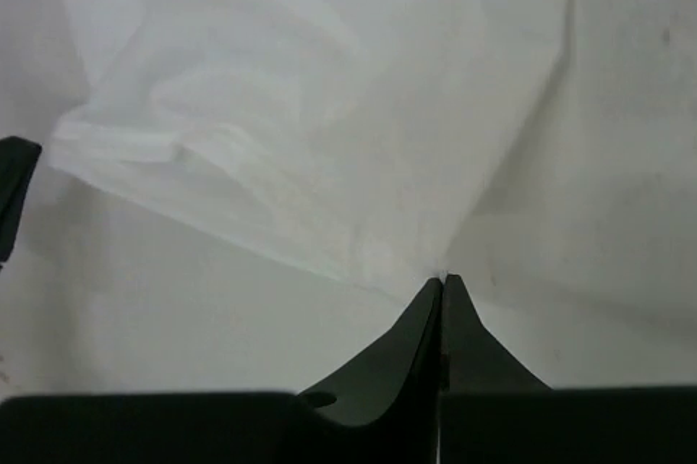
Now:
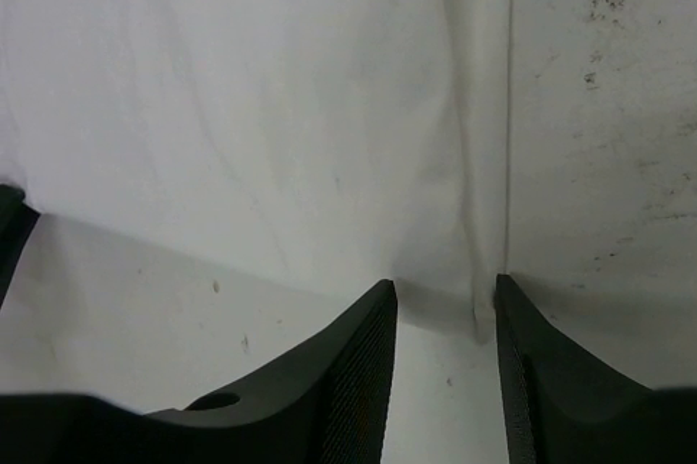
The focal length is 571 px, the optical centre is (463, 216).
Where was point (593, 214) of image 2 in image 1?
[649, 143]
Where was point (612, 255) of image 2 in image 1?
[658, 177]
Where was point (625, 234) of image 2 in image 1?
[672, 162]
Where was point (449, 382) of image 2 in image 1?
[492, 281]
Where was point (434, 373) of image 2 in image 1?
[480, 273]
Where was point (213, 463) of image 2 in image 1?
on the gripper
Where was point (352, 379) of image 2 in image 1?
on the gripper
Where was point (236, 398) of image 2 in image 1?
on the gripper
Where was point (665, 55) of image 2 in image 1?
out of view
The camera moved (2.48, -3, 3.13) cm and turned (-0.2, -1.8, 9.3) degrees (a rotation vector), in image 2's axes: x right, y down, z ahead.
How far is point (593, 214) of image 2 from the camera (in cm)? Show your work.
Same point in image 1: (649, 143)
Lens distortion: small
Corrected for the turn = (649, 143) rotated by (0.2, 1.8, -9.3) degrees = (654, 109)
Shift in y = 109 − 214 = -105 px
Pixels from centre = 109 − 216 = -107 px
Depth = (focal length × move down − pixels from centre × move ahead) ÷ shift = (571 × (-3) − (-107) × 3.13) ÷ (-105) = (-1713 − (-334.91)) ÷ (-105) = -1378.09 ÷ (-105) = 13.1 cm
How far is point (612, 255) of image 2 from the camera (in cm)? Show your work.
Same point in image 1: (658, 177)
Lens distortion: small
Corrected for the turn = (658, 177) rotated by (0.2, 1.8, -9.3) degrees = (669, 142)
Shift in y = 142 − 255 = -113 px
Pixels from centre = 142 − 216 = -74 px
Depth = (focal length × move down − pixels from centre × move ahead) ÷ shift = (571 × (-3) − (-74) × 3.13) ÷ (-113) = (-1713 − (-231.62)) ÷ (-113) = -1481.38 ÷ (-113) = 13.1 cm
